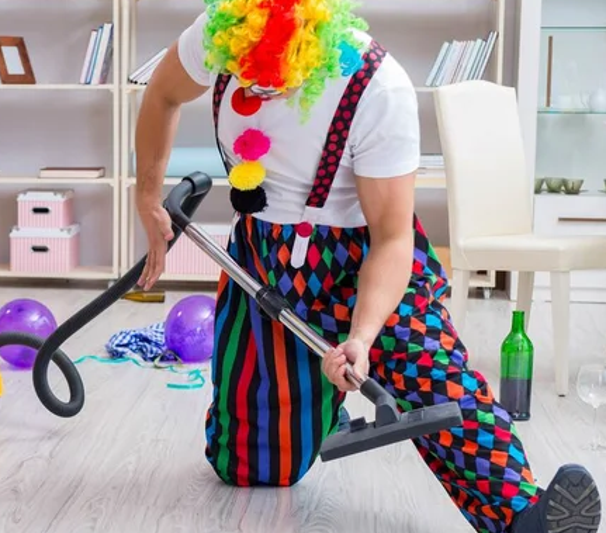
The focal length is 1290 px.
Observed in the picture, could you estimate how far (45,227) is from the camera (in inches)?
205

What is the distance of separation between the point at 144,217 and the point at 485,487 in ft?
2.58

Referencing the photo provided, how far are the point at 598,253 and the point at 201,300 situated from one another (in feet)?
3.67

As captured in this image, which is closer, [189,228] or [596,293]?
[189,228]

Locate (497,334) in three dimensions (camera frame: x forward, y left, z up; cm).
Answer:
(432, -65, -22)

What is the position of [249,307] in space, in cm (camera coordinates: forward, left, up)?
(240, 10, -8)

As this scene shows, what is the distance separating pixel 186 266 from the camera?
5189 millimetres

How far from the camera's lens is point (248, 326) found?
2.40 meters

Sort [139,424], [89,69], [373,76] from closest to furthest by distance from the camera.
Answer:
[373,76], [139,424], [89,69]

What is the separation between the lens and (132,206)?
5.32 metres

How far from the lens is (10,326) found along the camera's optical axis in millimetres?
3606

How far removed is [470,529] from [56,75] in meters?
3.62

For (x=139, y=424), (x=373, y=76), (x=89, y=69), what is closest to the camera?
(x=373, y=76)

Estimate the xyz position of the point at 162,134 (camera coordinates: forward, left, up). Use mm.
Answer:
(2316, 252, 237)

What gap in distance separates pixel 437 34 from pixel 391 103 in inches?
132

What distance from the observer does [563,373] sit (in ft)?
11.3

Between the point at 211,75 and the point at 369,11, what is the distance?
10.7 feet

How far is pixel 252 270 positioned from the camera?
7.75 feet

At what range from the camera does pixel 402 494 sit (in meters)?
2.50

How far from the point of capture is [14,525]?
7.43 ft

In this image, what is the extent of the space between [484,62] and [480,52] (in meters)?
0.04

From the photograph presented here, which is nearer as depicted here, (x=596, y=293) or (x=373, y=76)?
(x=373, y=76)

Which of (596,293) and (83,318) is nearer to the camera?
(83,318)
